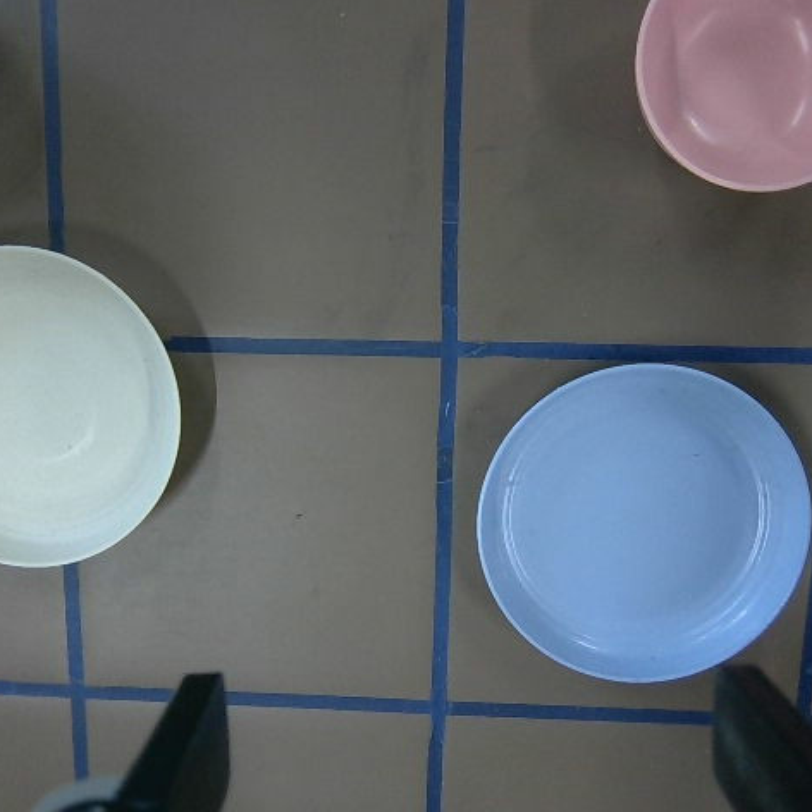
To fit around the blue plate located at <644, 522>, the fingers should spread 0.200 meters.
Relative to the camera, the blue plate located at <644, 522> sits at a depth of 0.505 meters.
The distance separating the cream plate located at <21, 403> and the blue plate located at <644, 522> is roughly 0.401 meters.
The cream plate located at <21, 403> appears at a camera distance of 0.508 meters.
